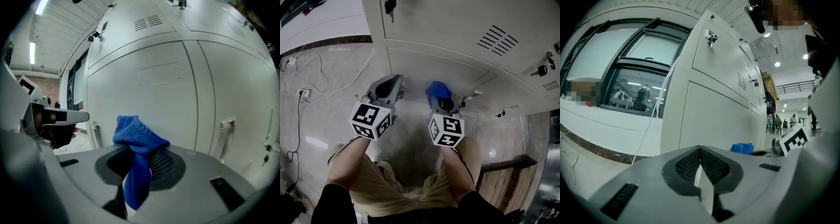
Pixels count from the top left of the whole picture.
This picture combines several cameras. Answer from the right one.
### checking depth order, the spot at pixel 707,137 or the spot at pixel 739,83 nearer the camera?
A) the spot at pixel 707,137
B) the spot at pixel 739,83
A

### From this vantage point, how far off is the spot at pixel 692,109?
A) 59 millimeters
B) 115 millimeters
B

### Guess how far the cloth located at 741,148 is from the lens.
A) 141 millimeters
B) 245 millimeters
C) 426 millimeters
A

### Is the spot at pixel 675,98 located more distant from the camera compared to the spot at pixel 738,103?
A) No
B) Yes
A

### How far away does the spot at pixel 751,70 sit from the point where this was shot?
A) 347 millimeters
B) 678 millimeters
A

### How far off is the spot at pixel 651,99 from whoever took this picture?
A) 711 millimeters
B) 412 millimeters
A

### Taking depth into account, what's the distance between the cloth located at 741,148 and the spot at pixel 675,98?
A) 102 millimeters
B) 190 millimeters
B

